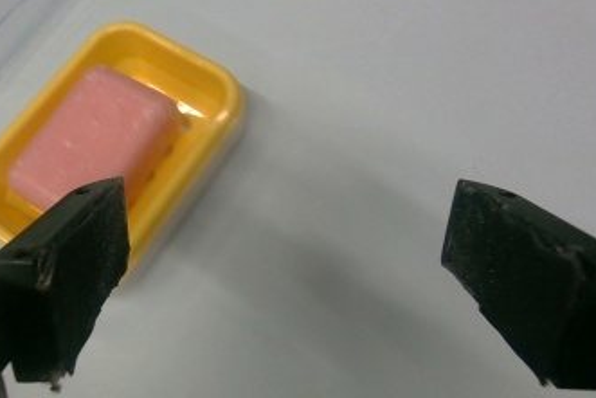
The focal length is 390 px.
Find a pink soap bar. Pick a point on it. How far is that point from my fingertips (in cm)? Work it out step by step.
Where the fingertips would meet: pixel (277, 204), depth ~ 11.2 cm
Pink soap bar: pixel (105, 137), depth ~ 18.1 cm
Forward = object depth - fingertip depth = 18.1 - 11.2 = 6.9 cm
Right of the fingertips ~ -7.4 cm
Down from the fingertips ~ -2.7 cm
Distance = sqrt(forward**2 + right**2 + down**2) = sqrt(6.9**2 + (-7.4)**2 + (-2.7)**2) = 10.5 cm
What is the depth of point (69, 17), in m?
0.259
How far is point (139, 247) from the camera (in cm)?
17.3
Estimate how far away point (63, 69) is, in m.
0.204
